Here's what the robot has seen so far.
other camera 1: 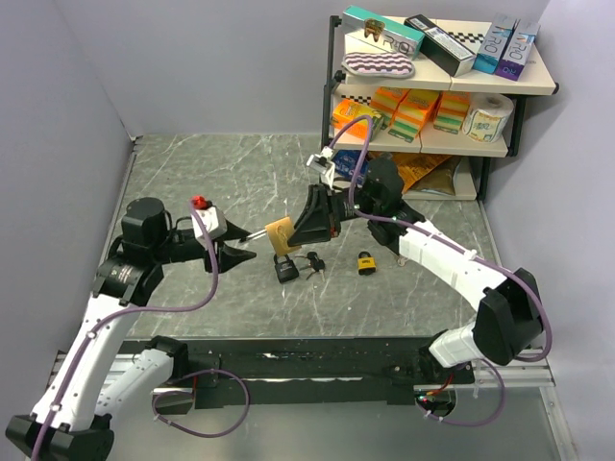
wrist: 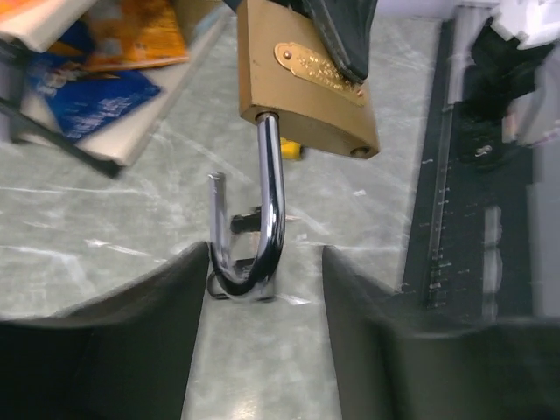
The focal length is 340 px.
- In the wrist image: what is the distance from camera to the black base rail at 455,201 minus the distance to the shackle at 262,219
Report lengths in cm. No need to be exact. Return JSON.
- {"estimate_cm": 36}
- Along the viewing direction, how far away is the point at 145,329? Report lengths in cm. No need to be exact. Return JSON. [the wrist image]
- {"estimate_cm": 8}
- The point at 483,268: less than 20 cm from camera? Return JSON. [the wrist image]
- {"estimate": false}
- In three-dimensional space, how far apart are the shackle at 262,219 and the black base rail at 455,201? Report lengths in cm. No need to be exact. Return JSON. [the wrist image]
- {"estimate_cm": 44}
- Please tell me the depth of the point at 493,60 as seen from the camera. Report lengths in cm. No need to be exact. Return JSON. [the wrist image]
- {"estimate_cm": 43}
